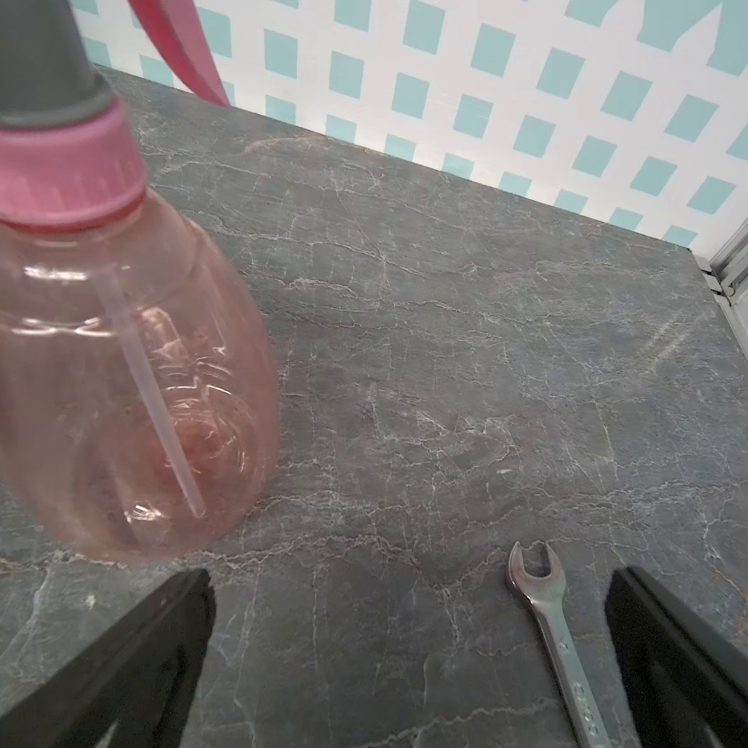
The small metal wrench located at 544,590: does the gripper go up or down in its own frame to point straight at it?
Down.

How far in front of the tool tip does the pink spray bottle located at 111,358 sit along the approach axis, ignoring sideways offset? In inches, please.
0.8 in.

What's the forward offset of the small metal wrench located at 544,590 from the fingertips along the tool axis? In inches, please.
2.2 in.

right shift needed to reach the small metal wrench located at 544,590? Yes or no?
Yes.

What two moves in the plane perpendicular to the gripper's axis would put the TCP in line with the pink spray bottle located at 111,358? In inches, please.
2.6 in left / 1.8 in up.

